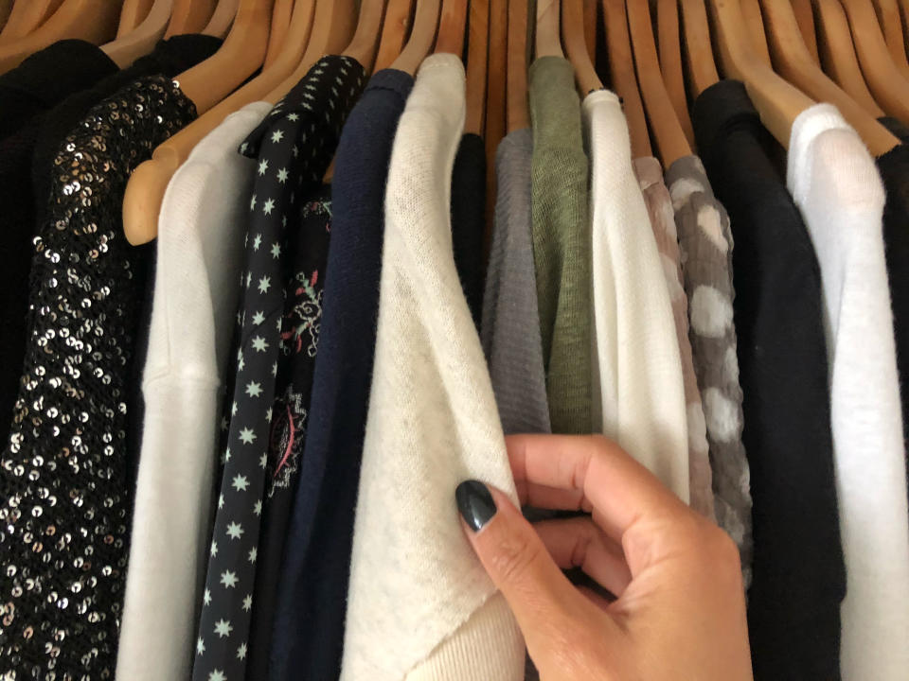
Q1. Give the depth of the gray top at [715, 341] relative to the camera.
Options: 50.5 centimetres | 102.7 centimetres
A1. 50.5 centimetres

